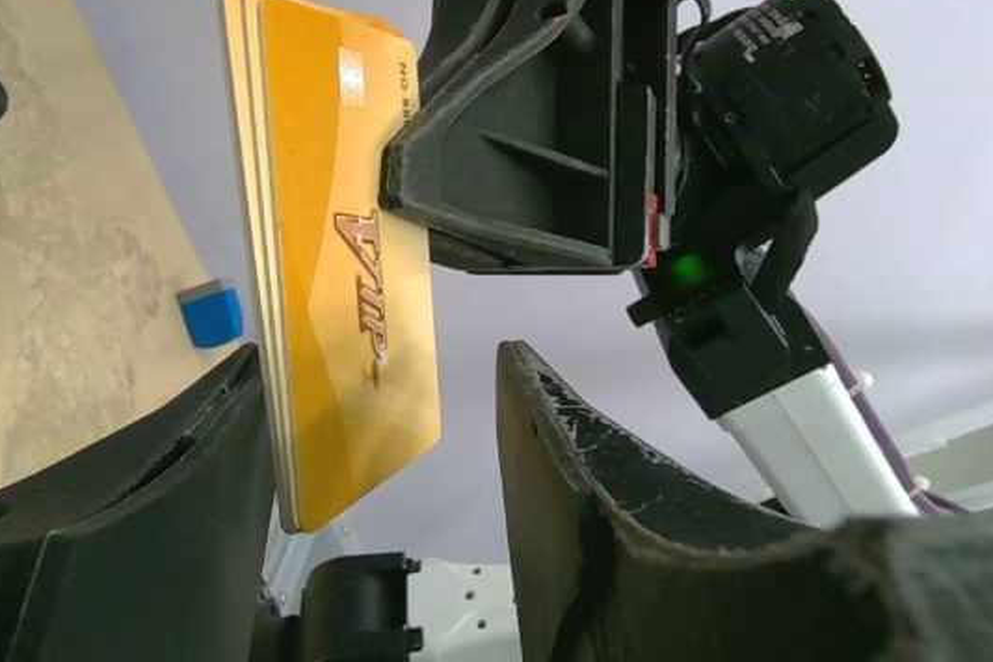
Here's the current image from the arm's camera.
Tell me whether the jaws would still fall short of the gold credit card near column 322, row 62 once pushed 0.01 m along their axis. (Y/N)
Answer: Y.
Is the gold credit card near column 322, row 62 to the gripper's left or to its right?
Answer: Left.
